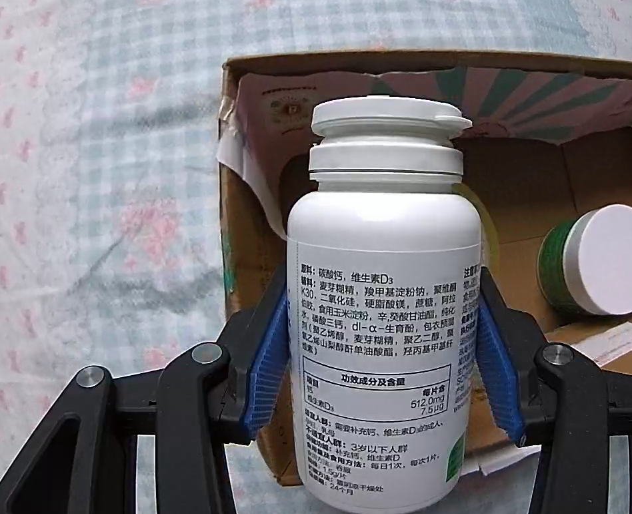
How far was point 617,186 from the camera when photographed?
23.9 cm

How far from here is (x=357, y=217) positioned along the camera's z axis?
86 mm

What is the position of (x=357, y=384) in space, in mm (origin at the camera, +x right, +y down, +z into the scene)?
(8, 29, 91)

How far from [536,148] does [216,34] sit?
0.233m

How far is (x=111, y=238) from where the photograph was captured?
23.0 centimetres

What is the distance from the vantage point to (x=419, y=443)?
9.2cm

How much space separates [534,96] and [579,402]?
170 mm

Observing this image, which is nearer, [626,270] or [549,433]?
[549,433]

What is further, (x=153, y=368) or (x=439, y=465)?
(x=153, y=368)

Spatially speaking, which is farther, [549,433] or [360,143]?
[360,143]

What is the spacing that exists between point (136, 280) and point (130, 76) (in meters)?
0.134

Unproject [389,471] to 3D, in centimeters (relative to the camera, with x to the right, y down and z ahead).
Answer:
(1.6, 5.5, 9.3)

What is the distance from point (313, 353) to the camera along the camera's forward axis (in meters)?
0.096

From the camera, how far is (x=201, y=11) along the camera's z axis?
0.810 ft

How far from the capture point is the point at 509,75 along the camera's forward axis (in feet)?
0.515

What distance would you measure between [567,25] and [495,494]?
1.184 ft

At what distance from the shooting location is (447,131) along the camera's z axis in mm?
89

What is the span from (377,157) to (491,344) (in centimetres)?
5.0

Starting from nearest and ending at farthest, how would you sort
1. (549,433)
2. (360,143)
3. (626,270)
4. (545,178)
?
(549,433) → (360,143) → (626,270) → (545,178)

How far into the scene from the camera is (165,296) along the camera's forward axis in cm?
22.8

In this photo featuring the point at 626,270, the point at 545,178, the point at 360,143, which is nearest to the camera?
the point at 360,143

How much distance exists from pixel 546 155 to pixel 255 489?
11.14 inches

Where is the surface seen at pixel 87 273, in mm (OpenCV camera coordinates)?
(-142, 16, 228)
